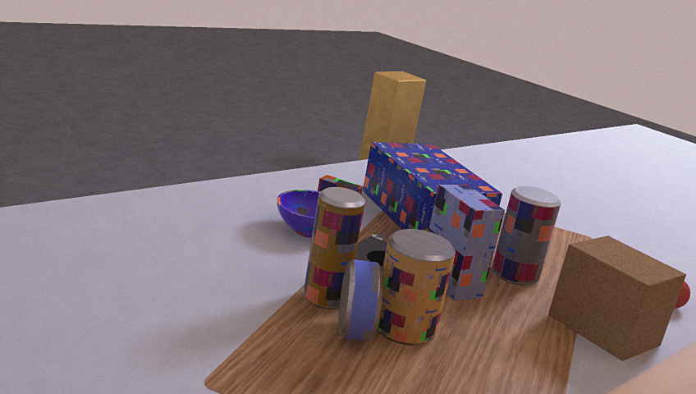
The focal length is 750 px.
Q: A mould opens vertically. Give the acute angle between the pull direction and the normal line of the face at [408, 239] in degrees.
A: 0 deg
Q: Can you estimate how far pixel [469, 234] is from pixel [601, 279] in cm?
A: 16 cm
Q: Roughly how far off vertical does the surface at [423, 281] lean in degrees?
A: 0 deg
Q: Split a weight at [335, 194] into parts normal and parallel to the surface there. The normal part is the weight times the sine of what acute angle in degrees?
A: 90 deg
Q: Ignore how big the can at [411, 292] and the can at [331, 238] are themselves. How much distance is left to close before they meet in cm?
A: 4 cm
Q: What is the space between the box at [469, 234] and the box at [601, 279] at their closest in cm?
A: 8 cm
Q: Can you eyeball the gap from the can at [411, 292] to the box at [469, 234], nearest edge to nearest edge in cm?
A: 7 cm
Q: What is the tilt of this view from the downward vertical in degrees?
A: 69 deg
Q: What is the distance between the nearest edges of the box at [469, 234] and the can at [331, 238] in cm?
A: 14 cm
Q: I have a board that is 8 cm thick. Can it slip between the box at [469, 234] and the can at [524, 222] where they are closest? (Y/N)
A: N
